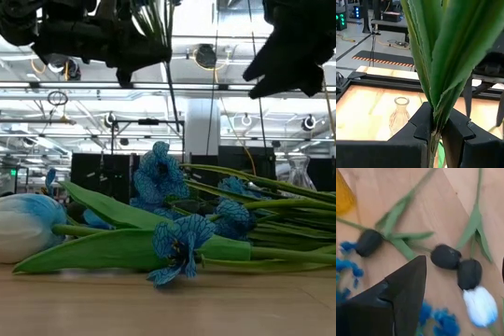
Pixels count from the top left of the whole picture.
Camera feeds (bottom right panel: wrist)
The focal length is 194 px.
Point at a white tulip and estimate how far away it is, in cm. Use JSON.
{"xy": [479, 305], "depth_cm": 22.9}
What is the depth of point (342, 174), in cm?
44.5
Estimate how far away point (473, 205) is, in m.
0.336
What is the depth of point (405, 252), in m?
0.304
